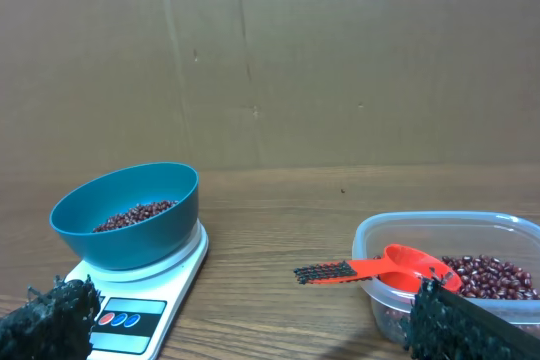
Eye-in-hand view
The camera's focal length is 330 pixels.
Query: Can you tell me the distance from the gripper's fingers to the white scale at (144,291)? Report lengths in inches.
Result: approximately 11.3 in
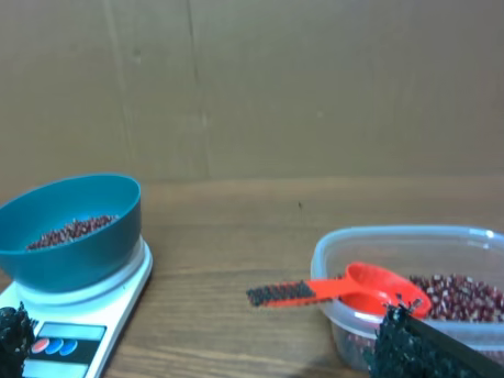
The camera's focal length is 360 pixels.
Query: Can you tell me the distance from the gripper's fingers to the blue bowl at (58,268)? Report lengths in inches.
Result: approximately 10.3 in
